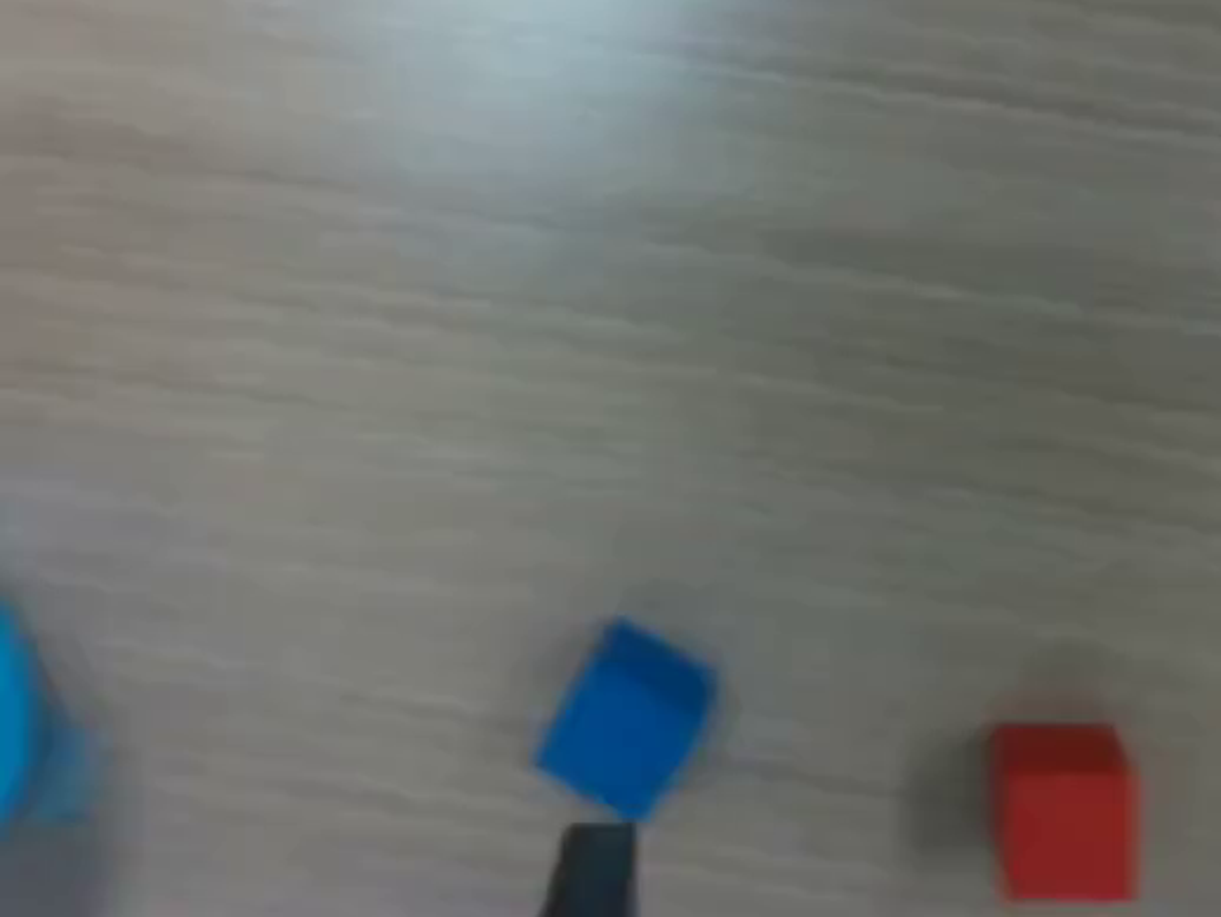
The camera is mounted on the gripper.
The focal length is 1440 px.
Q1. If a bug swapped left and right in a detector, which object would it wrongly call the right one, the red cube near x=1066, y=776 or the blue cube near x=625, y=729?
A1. the blue cube

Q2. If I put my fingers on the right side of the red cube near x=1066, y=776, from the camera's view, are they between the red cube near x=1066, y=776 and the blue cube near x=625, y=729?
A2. no

